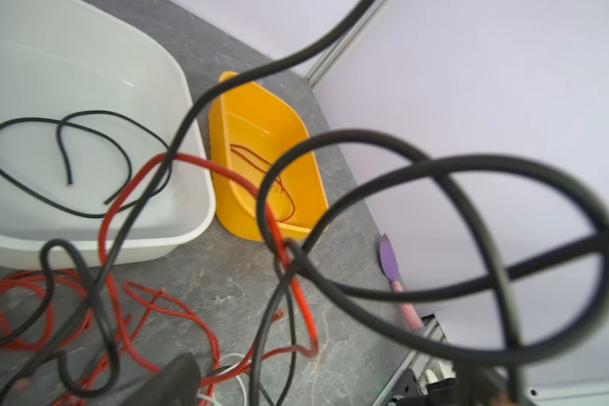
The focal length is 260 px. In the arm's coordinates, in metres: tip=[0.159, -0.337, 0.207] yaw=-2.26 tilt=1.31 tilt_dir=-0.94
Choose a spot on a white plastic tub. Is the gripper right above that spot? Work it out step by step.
White plastic tub: at (44, 58)
Going straight down, the gripper lands at: (318, 370)
Error right in the picture ~ -0.208 m
Error up in the picture ~ 0.263 m
Picture right, in the arm's axes = (cos(yaw), sin(yaw)) = (cos(-2.26), sin(-2.26)) = (-0.636, -0.772)
Picture up, in the arm's axes = (-sin(yaw), cos(yaw)) = (0.772, -0.636)
Move = error right * picture right + error up * picture up = -0.208 * (-0.636, -0.772) + 0.263 * (0.772, -0.636) = (0.335, -0.007) m
Goal = tip + move = (0.159, -0.337) + (0.335, -0.007) = (0.494, -0.344) m
Length of the move = sqrt(0.335**2 + (-0.007)**2) = 0.335 m
Lined up (within 0.02 m)? 0.335 >= 0.02, so no
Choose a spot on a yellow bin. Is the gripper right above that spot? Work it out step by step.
Yellow bin: at (256, 128)
Going straight down, the gripper lands at: (318, 370)
Error right in the picture ~ 0.011 m (measured in the arm's xy plane; from this camera angle, the point appears left of the landing spot)
Error up in the picture ~ 0.403 m
Picture right, in the arm's axes = (cos(yaw), sin(yaw)) = (cos(-2.26), sin(-2.26)) = (-0.636, -0.772)
Picture up, in the arm's axes = (-sin(yaw), cos(yaw)) = (0.772, -0.636)
Move = error right * picture right + error up * picture up = 0.011 * (-0.636, -0.772) + 0.403 * (0.772, -0.636) = (0.304, -0.265) m
Goal = tip + move = (0.159, -0.337) + (0.304, -0.265) = (0.463, -0.602) m
Length of the move = sqrt(0.304**2 + (-0.265)**2) = 0.403 m
Lined up (within 0.02 m)? 0.403 >= 0.02, so no
